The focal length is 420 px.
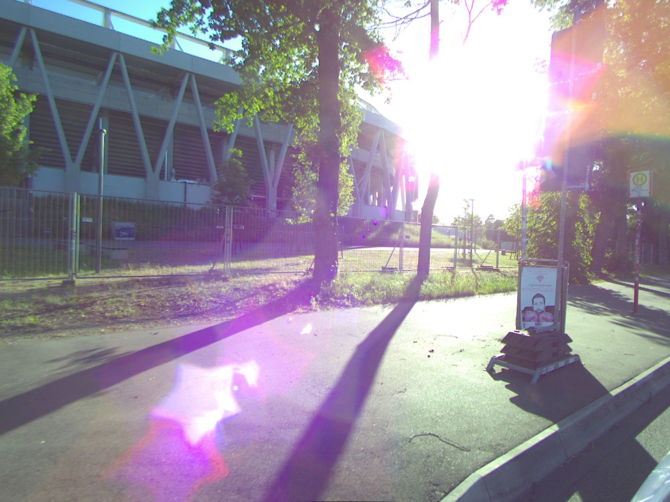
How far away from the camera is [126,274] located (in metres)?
11.6

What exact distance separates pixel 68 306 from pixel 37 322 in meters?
1.01

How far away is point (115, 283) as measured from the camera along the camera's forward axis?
950 centimetres

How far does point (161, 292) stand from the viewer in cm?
826

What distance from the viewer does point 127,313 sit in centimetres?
661

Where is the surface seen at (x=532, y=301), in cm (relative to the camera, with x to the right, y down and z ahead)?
(272, 67, 565)

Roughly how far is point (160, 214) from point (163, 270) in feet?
118

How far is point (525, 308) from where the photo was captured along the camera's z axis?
18.4ft

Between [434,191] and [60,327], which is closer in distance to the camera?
[60,327]

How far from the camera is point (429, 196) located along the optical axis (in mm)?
12716

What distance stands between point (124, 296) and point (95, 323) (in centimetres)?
177

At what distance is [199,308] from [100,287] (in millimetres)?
2787

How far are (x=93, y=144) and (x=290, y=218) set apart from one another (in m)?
59.1

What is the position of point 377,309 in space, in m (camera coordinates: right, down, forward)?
(0.81, 1.08, 7.98)

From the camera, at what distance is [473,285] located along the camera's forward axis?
1156cm

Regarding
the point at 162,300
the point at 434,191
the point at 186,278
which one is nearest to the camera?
the point at 162,300

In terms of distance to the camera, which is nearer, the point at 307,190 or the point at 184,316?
the point at 184,316

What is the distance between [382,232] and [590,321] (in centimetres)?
5467

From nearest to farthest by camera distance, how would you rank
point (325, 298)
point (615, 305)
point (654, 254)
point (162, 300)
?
point (162, 300) < point (325, 298) < point (615, 305) < point (654, 254)

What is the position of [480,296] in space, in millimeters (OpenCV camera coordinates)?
(3725, 1110, 10494)

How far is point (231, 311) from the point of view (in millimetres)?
7186

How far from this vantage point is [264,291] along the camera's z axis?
29.3 feet

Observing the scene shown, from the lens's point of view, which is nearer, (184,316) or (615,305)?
(184,316)
